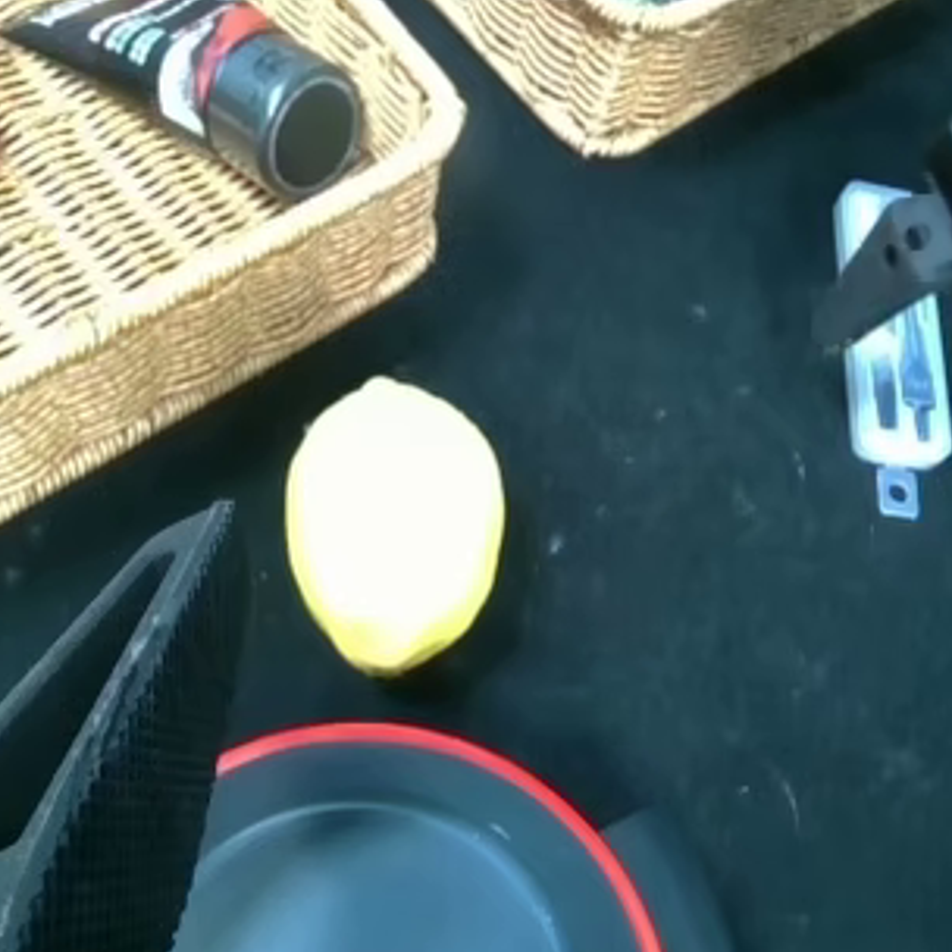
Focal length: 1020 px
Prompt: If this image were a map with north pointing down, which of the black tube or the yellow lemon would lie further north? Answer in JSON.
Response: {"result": "the yellow lemon"}

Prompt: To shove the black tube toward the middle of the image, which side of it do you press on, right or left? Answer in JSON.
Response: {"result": "left"}

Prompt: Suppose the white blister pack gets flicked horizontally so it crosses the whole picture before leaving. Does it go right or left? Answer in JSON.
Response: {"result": "left"}

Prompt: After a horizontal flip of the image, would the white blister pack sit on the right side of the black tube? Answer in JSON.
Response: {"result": "no"}

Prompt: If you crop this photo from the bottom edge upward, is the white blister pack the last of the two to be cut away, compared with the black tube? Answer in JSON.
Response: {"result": "no"}

